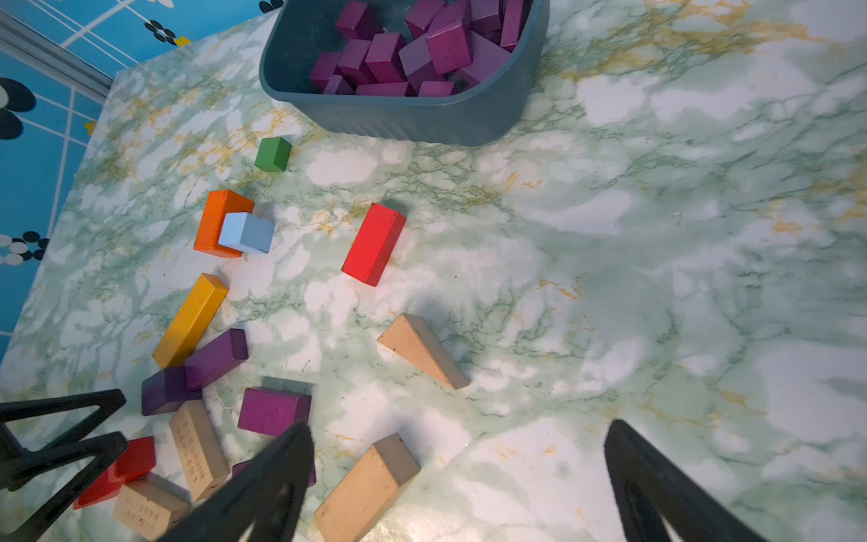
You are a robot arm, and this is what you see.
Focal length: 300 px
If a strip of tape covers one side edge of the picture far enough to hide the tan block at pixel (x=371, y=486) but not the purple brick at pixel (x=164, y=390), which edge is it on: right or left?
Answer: right
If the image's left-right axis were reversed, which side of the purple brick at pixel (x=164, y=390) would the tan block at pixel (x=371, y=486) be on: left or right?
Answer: left
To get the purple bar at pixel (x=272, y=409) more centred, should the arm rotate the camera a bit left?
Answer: yes
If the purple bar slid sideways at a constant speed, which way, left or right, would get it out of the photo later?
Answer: right
